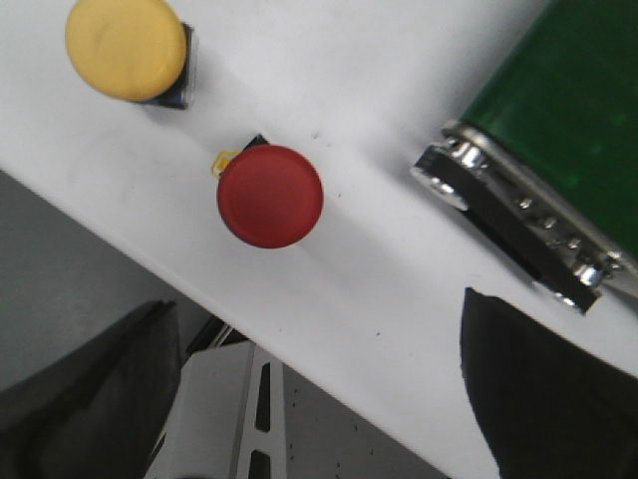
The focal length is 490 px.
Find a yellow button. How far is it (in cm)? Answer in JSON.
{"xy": [125, 44], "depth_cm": 16.0}
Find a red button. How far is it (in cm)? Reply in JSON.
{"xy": [269, 192], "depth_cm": 17.6}
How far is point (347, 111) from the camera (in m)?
0.249
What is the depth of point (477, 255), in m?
0.271
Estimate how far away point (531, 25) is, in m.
0.198
